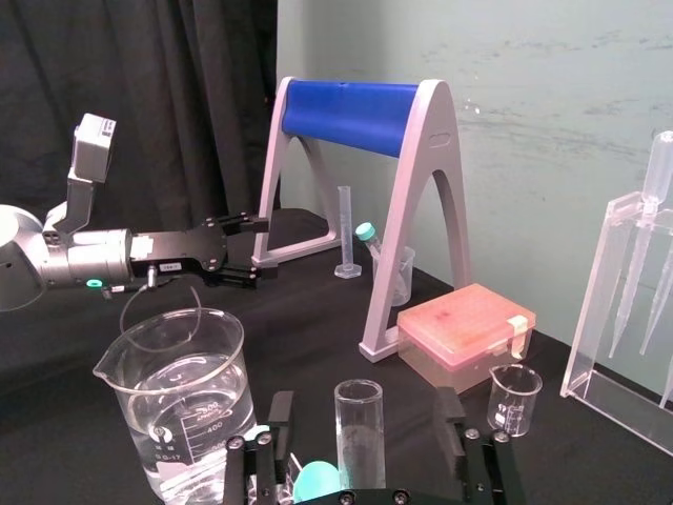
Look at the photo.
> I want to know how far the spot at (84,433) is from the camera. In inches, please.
I'd estimate 14.5 in.
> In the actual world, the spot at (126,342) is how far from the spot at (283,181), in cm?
It comes to 127.4 cm.
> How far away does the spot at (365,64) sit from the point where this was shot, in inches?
The spot at (365,64) sits about 39.9 in away.
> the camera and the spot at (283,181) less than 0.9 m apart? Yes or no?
no
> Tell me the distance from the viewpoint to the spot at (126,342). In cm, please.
29.3 cm.
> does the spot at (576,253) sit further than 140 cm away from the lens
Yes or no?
no
